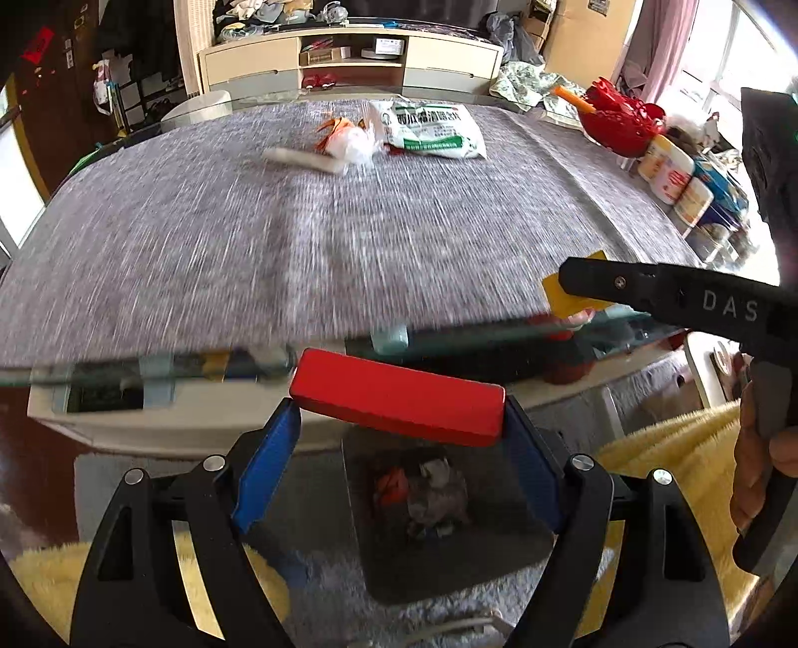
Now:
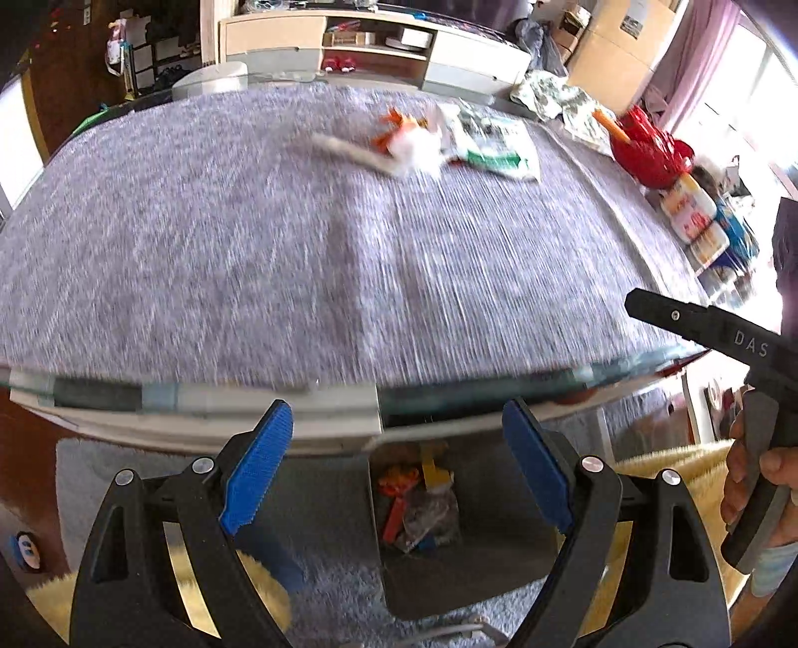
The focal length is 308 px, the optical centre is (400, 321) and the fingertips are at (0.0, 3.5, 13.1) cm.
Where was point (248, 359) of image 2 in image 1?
[199, 329]
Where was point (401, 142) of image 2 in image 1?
[336, 142]
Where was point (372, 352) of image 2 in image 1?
[295, 314]
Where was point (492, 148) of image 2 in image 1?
[429, 134]
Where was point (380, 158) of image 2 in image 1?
[322, 159]
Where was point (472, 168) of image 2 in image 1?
[413, 155]
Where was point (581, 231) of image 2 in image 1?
[531, 197]
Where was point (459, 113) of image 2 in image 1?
[391, 107]
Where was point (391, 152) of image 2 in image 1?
[329, 153]
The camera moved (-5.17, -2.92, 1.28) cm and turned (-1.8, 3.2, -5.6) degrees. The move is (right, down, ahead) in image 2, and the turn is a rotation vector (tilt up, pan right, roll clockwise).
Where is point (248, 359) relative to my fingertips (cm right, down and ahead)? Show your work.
Match in image 1: (199, 329)
Lens distortion: too large to triangulate
Depth by eye ~ 13.0 cm
Right of the camera ~ -7.1 cm
Down from the camera ~ 1.8 cm
Offset = (right, down, depth) - fingertips = (-7.1, 1.8, 13.0) - (0.0, 3.5, 13.1) = (-7.1, -1.7, -0.1) cm
Would closing now pinch that exact spot? no
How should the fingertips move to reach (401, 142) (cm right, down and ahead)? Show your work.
Match in image 1: (336, 142)
Lens distortion: too large to triangulate
Depth by eye ~ 19.9 cm
Right of the camera ~ 0.1 cm
Down from the camera ~ -13.1 cm
Offset = (right, down, depth) - fingertips = (0.1, -13.1, 19.9) - (0.0, 3.5, 13.1) = (0.1, -16.6, 6.8) cm
Would closing now pinch that exact spot? no
